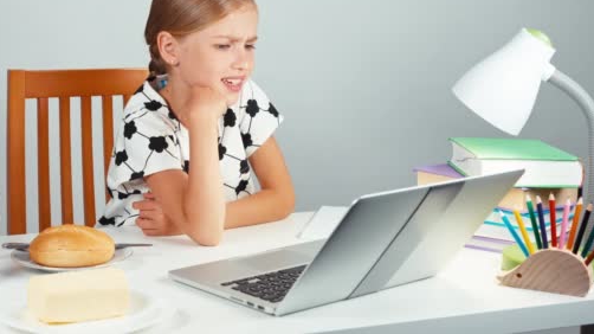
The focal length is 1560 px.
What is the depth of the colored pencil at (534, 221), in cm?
192.3
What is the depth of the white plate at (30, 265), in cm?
199.8
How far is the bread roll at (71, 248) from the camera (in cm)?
196.2
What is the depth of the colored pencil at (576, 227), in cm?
191.1
